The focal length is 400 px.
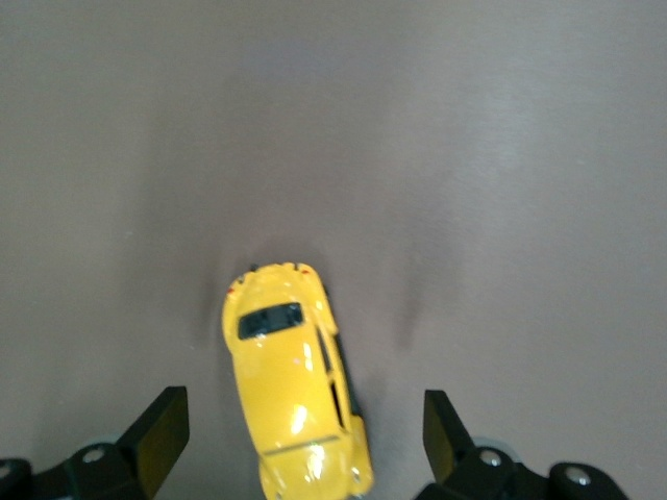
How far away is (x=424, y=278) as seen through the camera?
0.188 meters

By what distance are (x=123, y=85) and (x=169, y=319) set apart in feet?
0.365

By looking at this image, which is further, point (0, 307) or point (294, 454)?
point (0, 307)

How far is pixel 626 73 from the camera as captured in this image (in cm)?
18.8

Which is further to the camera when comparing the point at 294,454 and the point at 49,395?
the point at 49,395

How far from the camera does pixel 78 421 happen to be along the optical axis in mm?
187

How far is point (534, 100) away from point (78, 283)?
0.230 meters

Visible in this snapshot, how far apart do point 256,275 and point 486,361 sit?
0.371 ft

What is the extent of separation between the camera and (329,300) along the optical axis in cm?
18.8

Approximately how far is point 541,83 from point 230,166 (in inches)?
5.92

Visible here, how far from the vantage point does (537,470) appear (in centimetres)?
18.7

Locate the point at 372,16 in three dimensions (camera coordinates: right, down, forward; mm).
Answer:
(17, -110, 187)

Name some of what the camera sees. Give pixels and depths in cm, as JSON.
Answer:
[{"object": "car", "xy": [287, 375], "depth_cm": 15.7}]

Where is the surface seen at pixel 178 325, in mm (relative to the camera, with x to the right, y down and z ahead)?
(-73, 34, 188)

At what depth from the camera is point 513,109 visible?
0.187m

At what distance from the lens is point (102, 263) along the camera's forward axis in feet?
0.613

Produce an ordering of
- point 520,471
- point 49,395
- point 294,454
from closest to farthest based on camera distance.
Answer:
1. point 520,471
2. point 294,454
3. point 49,395

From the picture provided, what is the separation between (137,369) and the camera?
18.7 cm
